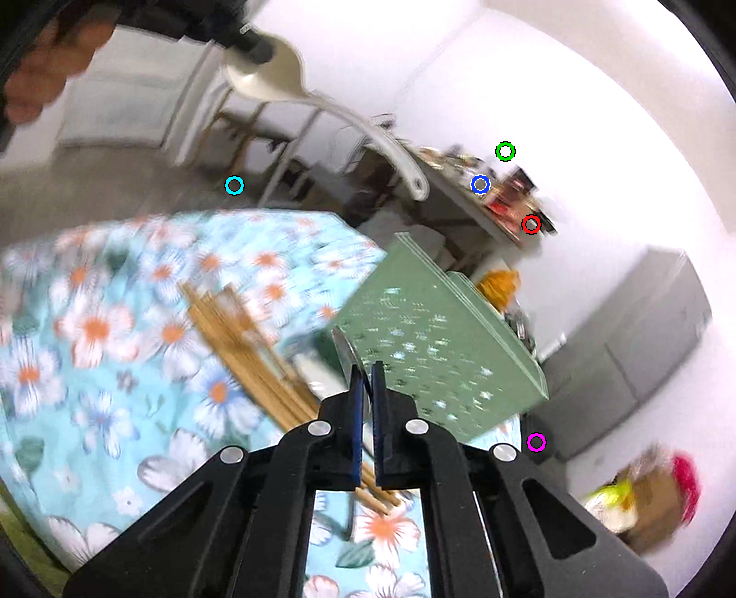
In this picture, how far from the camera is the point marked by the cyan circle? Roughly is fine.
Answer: 1.5 m
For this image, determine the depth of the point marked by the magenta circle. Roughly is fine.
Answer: 1.1 m
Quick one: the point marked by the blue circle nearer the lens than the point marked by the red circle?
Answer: Yes
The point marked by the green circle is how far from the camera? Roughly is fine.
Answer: 1.8 m
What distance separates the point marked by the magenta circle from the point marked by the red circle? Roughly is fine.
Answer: 1.6 m
